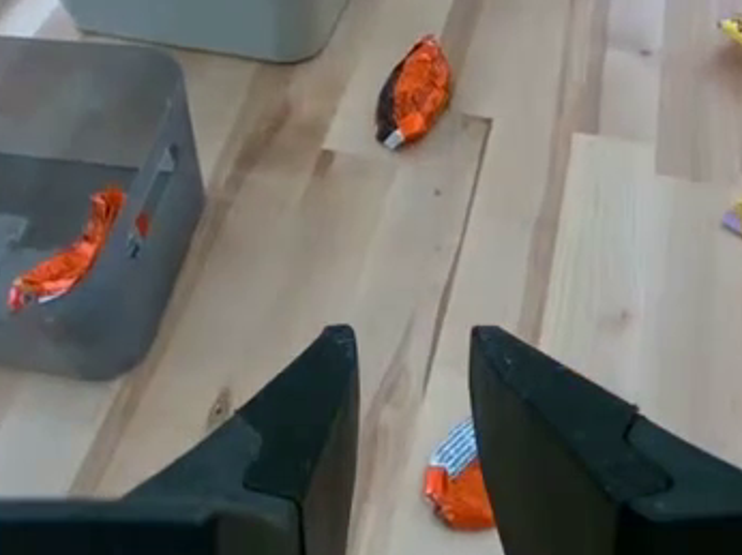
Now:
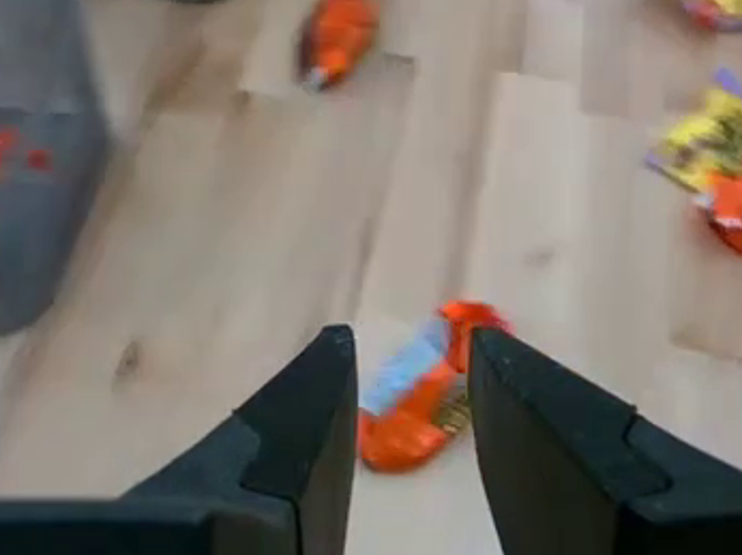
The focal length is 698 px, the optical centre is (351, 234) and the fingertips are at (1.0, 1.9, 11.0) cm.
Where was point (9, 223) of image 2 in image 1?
[114, 275]
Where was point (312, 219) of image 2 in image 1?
[390, 277]
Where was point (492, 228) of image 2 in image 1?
[566, 291]
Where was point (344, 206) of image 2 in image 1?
[420, 266]
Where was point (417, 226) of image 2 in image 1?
[491, 287]
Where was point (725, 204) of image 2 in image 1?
out of view
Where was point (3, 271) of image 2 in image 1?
[106, 319]
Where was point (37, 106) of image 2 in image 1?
[143, 166]
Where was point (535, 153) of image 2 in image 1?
[609, 215]
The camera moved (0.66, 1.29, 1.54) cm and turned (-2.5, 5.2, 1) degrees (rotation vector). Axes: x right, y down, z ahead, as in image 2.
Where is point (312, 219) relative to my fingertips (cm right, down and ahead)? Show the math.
In image 1: (390, 277)
Lens distortion: small
Without the rotation = (390, 277) rotated by (2.5, -5.2, -1) degrees = (327, 246)
Disparity in y = 246 - 219 = 27 px
Pixels from centre = 246 - 234 = 12 px
Depth = (focal length · move down - pixels from centre · move ahead) / disparity = (698 · 1.29 - 12 · 1.54) / 27 = (900.42 - 18.48) / 27 = 881.94 / 27 = 32.7 cm
Right of the camera = (x - centre x) · depth / focal length = (312 - 351) · 32.7 / 698 = -1.8 cm
Down from the camera = (y - centre y) · depth / focal length = (219 - 234) · 32.7 / 698 = -0.7 cm
From the fingertips = (right, down, depth) - fingertips = (-1.8, -0.7, 32.7) - (1.0, 1.9, 11.0) = (-2.8, -2.6, 21.7) cm
Is that point where the fingertips would close? no
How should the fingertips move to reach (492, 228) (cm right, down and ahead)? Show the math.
In image 1: (566, 291)
Lens distortion: small
Without the rotation = (566, 291) rotated by (2.5, -5.2, -1) degrees = (499, 256)
Disparity in y = 256 - 228 = 28 px
Pixels from centre = 256 - 234 = 22 px
Depth = (focal length · move down - pixels from centre · move ahead) / disparity = (698 · 1.29 - 22 · 1.54) / 28 = (900.42 - 33.88) / 28 = 866.54 / 28 = 30.9 cm
Right of the camera = (x - centre x) · depth / focal length = (492 - 351) · 30.9 / 698 = 6.2 cm
Down from the camera = (y - centre y) · depth / focal length = (228 - 234) · 30.9 / 698 = -0.3 cm
From the fingertips = (right, down, depth) - fingertips = (6.2, -0.3, 30.9) - (1.0, 1.9, 11.0) = (5.2, -2.2, 19.9) cm
Is that point where the fingertips would close? no
